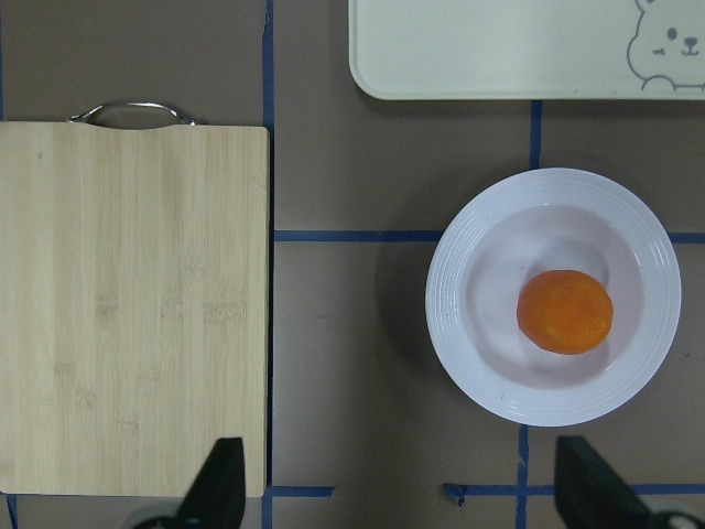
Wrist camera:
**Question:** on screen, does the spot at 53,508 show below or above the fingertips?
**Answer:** Below

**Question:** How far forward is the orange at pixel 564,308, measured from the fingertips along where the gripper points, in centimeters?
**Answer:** About 24.5cm

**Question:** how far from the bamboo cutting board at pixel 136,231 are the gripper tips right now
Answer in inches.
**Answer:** About 14.6in

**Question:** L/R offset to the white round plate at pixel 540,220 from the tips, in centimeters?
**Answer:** 14.9cm to the right

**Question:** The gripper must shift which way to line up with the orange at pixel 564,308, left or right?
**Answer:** Right

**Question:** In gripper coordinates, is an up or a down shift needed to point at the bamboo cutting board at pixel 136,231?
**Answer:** Up

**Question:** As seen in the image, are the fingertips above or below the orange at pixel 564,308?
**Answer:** Below

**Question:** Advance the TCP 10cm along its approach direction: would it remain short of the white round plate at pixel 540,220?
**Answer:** Yes

